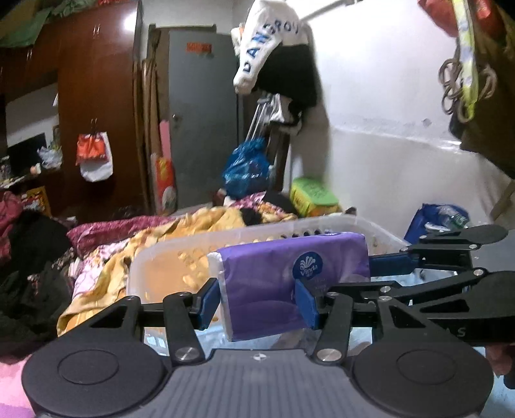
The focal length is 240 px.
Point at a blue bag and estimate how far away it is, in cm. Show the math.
Position in the image: (247, 171)
Edges: (222, 174), (269, 162)
Apparent size = sqrt((269 - 222)**2 + (174 - 162)**2) = 49 px
Physical size ~ 31.6 cm
Depth = focal length * physical size / apparent size = 240 * 31.6 / 49 = 154.8 cm
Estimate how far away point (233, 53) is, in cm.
209.8
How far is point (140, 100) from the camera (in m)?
1.90
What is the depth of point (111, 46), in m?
1.37
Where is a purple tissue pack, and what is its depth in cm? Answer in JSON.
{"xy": [256, 276], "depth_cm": 14.1}
